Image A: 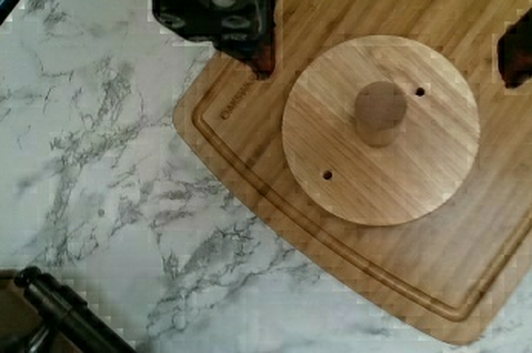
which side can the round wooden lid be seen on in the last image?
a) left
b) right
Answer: b
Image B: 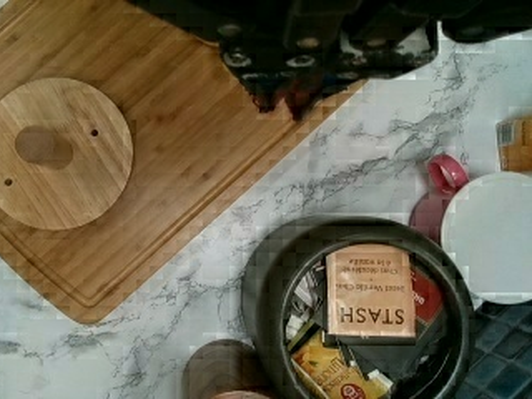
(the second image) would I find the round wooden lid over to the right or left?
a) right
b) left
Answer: b
